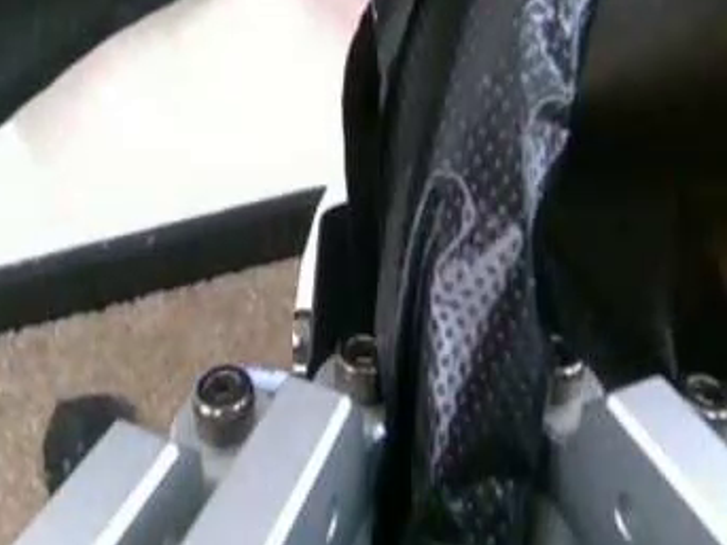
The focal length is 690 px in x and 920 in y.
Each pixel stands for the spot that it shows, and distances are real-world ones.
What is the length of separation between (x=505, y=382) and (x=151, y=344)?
1.488ft

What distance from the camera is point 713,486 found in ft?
0.237

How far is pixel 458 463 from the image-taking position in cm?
8.9

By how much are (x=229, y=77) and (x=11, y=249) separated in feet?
0.573

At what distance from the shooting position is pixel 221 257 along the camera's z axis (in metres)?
0.524

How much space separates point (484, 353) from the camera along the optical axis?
87 millimetres

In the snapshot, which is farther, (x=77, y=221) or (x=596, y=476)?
(x=77, y=221)

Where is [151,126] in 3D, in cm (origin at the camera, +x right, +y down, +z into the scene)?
(-13.4, -7.0, 42.7)

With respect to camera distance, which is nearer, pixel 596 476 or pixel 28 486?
pixel 596 476

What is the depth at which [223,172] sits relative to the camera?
0.477 metres

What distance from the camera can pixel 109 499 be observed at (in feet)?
0.247

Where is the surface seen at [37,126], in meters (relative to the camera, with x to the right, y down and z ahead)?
(-0.193, -0.065, 0.395)

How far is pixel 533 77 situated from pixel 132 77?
355mm

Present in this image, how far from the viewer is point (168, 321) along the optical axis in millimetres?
515

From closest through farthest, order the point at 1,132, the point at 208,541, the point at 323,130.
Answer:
1. the point at 208,541
2. the point at 1,132
3. the point at 323,130

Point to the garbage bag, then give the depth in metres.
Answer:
[499, 164], 0.086 metres

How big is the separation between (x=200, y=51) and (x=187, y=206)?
4.42 inches

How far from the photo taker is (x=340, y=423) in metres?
0.083
